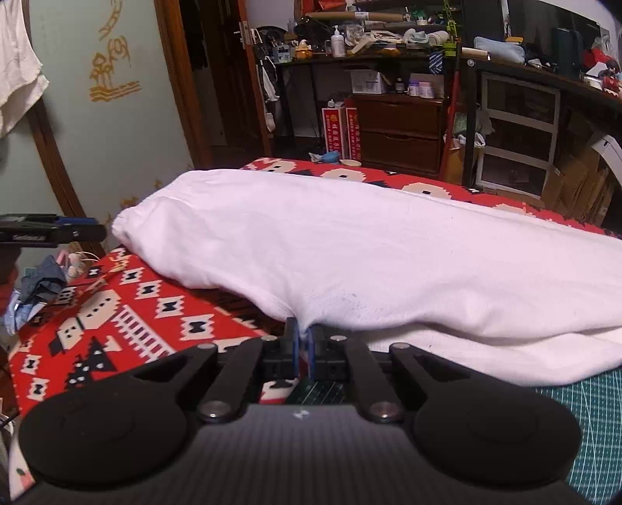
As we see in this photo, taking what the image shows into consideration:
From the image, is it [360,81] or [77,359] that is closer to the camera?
[77,359]

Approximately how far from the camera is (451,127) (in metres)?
1.102

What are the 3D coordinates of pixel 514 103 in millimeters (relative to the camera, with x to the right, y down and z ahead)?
(1102, -790, 1027)

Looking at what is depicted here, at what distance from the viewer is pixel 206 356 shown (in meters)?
0.079

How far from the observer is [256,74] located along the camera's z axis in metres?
1.470

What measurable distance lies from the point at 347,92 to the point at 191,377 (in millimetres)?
2025

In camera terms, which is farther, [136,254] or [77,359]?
[136,254]

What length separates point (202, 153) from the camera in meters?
1.408

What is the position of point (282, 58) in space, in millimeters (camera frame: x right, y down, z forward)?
(-126, -1270, 1534)

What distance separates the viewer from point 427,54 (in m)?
1.018

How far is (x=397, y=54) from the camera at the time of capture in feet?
3.523

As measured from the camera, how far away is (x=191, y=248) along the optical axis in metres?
0.261

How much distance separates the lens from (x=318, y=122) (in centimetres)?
207.2

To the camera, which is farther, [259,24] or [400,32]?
[259,24]

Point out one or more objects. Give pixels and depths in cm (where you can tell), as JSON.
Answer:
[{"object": "red patterned cloth", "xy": [128, 306], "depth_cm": 24.3}, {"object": "white garment", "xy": [369, 248], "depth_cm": 21.4}, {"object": "green cutting mat", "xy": [594, 419]}]

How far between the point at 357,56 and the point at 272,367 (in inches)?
62.75

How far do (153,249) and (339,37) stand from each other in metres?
1.568

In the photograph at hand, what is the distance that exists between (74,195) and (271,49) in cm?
142.0
